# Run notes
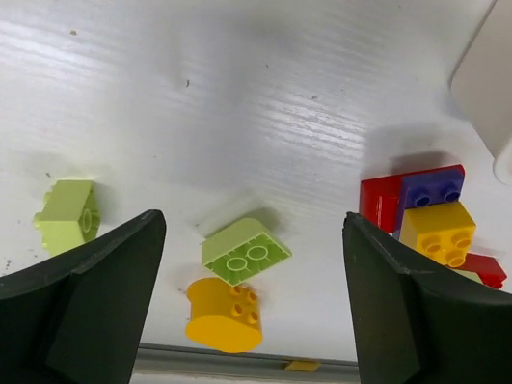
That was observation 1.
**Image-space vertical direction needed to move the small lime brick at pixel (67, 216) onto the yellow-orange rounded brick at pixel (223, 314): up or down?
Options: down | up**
down

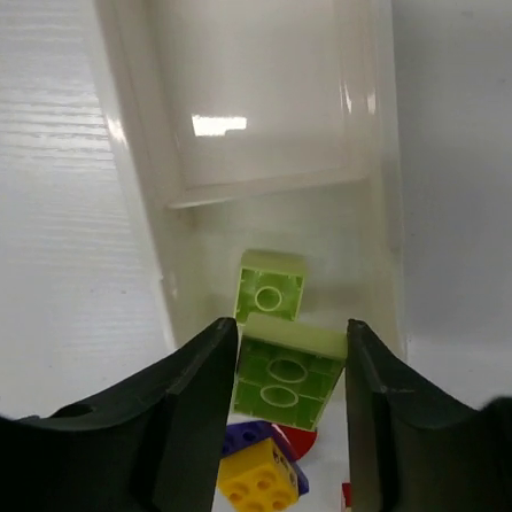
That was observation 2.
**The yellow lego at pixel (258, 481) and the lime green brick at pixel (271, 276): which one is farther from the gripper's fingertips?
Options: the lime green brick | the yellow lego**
the yellow lego

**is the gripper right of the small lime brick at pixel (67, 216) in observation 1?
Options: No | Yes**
Yes

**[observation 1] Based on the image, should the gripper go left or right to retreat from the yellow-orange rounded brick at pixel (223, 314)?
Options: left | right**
right

